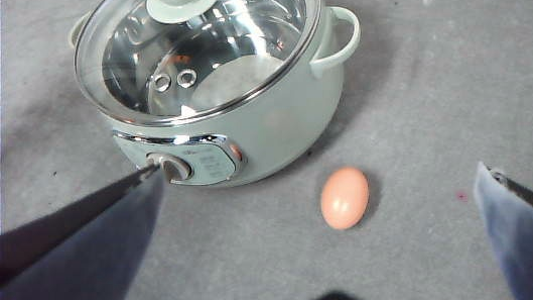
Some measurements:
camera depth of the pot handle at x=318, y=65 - 397 mm
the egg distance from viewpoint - 408 mm
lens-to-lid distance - 509 mm
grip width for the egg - 43 mm
